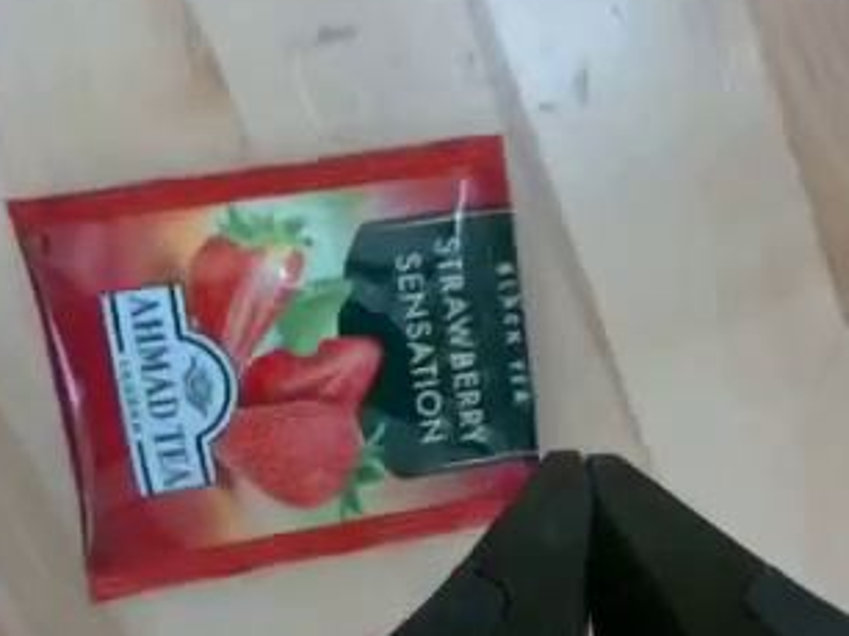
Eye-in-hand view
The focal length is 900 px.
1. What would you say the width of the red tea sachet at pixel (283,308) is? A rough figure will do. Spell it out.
Seven centimetres.
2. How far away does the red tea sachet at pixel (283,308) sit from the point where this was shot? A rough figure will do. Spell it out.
Fourteen centimetres.
